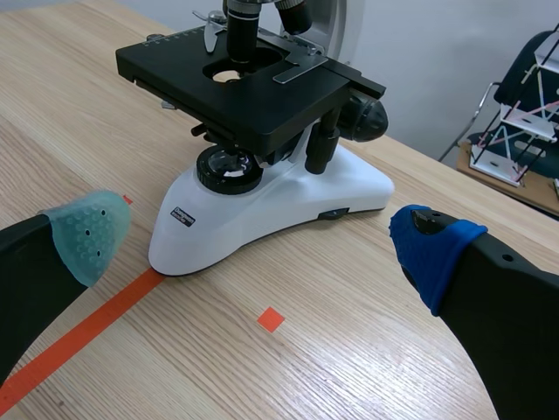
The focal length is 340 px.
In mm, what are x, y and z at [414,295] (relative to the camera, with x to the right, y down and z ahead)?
(142, 95, 373)

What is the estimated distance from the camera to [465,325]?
8.7 cm

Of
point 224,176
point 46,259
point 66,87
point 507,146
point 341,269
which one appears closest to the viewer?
point 46,259

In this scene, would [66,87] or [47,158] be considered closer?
[47,158]

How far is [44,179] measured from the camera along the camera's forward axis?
1.280 ft

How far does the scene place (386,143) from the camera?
56.5 cm

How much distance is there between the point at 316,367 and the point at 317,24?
1.003 feet

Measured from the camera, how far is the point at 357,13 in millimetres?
303

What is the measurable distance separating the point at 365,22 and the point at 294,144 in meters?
1.109

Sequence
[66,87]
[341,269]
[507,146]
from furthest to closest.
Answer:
[507,146] → [66,87] → [341,269]

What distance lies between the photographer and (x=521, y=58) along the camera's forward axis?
0.967 metres

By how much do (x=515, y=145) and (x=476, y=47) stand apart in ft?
1.177

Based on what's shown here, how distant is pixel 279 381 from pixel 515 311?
10.09 inches

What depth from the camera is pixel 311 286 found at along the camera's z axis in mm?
358

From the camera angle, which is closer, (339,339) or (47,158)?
(339,339)

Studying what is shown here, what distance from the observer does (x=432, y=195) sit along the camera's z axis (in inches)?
19.48

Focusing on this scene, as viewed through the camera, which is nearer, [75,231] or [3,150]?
[75,231]

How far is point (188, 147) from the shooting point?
474 millimetres

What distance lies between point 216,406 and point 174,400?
33 millimetres

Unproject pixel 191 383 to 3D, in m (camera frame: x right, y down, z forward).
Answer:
(-0.076, 0.142, 0.275)

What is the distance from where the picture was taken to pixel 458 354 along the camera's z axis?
0.335m

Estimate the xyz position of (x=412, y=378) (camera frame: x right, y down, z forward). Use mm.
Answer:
(117, 156, 310)

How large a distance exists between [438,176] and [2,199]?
57.0 cm
